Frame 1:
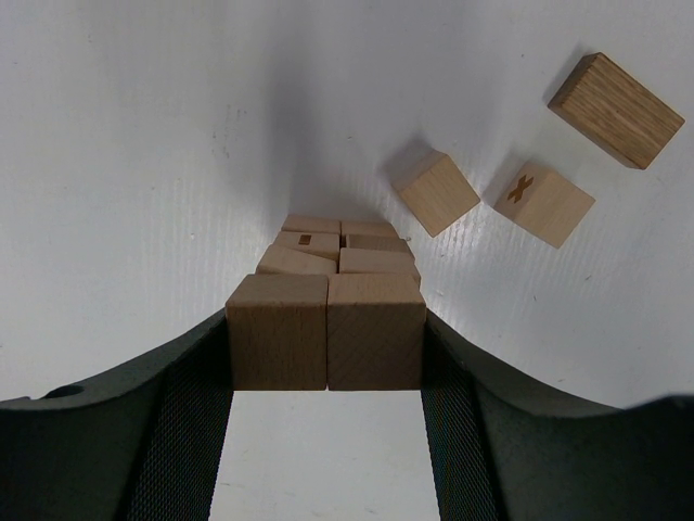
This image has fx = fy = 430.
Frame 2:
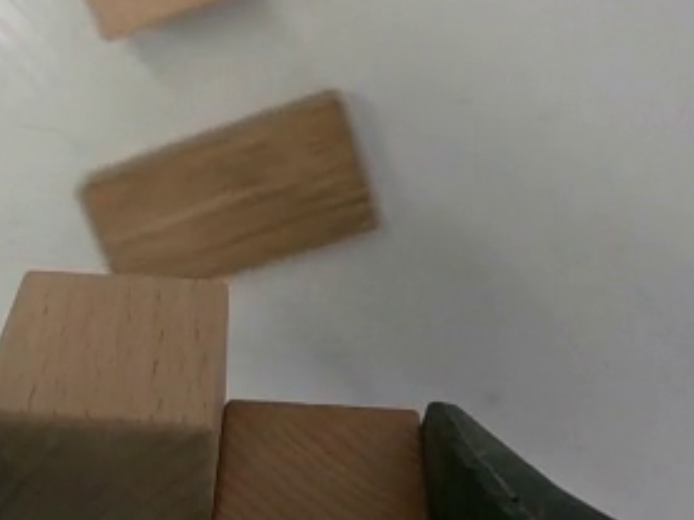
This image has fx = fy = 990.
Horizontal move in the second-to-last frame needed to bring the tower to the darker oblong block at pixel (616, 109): right.
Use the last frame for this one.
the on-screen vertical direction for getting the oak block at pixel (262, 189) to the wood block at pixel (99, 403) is down
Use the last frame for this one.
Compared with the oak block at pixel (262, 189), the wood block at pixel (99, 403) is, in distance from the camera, closer.
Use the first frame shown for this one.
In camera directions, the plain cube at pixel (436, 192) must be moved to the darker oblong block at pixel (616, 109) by 91 mm right, 42 mm up and 4 mm forward.
